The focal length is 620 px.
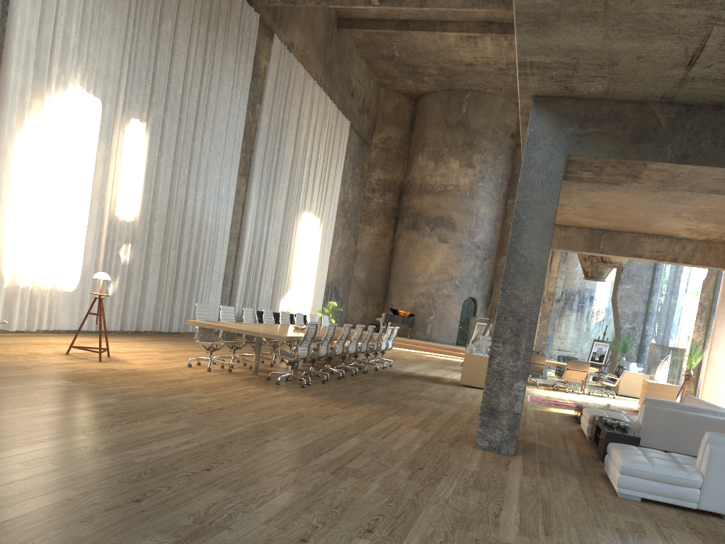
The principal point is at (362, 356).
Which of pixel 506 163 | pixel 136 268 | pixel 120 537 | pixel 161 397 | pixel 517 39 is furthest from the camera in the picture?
pixel 506 163

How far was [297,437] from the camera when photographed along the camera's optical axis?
6075mm

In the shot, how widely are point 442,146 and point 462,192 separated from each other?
2.25 m

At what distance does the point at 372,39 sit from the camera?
2381 centimetres

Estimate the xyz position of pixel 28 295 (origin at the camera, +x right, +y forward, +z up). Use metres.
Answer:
(-5.74, 10.70, 1.05)

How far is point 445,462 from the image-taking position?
19.7 feet

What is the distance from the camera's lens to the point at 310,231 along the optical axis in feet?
75.2

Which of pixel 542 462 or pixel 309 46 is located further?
pixel 309 46

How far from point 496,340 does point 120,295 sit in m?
9.13

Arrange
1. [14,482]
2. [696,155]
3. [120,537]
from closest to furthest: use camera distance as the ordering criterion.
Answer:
[120,537]
[14,482]
[696,155]

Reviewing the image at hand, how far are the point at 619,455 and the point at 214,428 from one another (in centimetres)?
381

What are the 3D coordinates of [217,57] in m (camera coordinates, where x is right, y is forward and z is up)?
(-3.52, 15.11, 7.26)

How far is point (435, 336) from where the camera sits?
28.2 meters

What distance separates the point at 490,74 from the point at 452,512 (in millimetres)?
24852

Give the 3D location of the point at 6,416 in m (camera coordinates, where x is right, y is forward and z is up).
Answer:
(-2.97, 5.19, -0.50)

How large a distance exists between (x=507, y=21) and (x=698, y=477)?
19.8 metres

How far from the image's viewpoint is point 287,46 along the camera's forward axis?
1898cm

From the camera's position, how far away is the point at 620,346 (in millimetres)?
19655

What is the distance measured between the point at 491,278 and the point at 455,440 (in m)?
22.8

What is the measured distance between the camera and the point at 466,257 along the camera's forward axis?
91.9 ft

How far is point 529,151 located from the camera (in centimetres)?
666

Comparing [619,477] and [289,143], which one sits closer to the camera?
[619,477]

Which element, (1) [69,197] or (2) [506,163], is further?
(2) [506,163]
